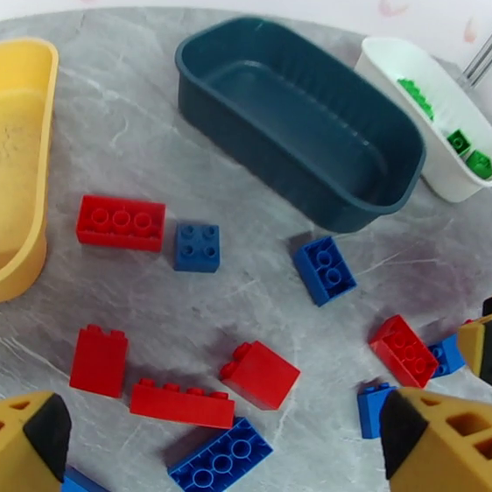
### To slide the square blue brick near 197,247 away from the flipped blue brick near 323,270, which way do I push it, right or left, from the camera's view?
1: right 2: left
2: left

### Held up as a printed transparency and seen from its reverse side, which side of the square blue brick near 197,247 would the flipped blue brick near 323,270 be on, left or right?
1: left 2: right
1: left

